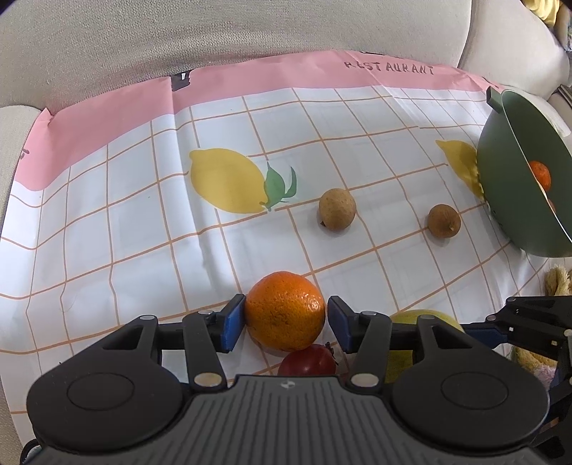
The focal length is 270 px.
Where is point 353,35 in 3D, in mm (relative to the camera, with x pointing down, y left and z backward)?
(-291, -94, -291)

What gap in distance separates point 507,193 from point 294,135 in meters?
0.197

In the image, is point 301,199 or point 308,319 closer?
point 308,319

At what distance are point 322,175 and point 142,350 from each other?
0.170 metres

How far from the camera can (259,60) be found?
9.75 inches

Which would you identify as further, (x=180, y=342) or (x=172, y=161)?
(x=172, y=161)

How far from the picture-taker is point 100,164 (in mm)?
186

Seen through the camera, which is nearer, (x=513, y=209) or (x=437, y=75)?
(x=513, y=209)

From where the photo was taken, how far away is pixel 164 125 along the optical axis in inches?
7.72

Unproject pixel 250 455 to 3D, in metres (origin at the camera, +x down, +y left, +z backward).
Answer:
(0.041, 0.007, -0.038)

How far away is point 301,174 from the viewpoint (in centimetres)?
19.6

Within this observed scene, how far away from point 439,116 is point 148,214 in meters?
0.317

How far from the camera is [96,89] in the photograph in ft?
0.748

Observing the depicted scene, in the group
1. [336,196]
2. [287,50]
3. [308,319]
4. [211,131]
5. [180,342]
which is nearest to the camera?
[180,342]

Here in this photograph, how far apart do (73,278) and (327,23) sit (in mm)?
400

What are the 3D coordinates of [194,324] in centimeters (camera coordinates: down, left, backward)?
(3.2, 3.4, -9.1)

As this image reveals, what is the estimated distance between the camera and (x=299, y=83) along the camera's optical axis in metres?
0.233

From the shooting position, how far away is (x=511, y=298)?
143mm

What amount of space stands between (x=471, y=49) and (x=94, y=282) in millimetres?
704

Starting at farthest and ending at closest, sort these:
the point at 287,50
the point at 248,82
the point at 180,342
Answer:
1. the point at 287,50
2. the point at 248,82
3. the point at 180,342

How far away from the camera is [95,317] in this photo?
0.450 feet

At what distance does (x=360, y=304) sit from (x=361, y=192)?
0.274 ft

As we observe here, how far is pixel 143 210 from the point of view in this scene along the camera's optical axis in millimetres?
171
